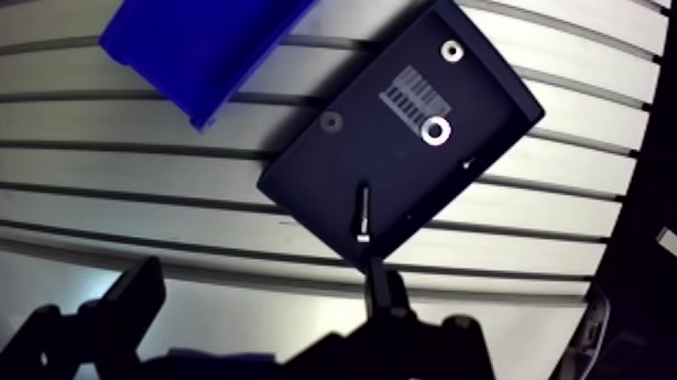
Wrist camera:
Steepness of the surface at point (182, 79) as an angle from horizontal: 67°
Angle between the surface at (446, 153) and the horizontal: 1°
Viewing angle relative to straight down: 23°
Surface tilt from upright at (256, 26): 88°
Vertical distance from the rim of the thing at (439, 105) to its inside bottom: 2.3 centimetres
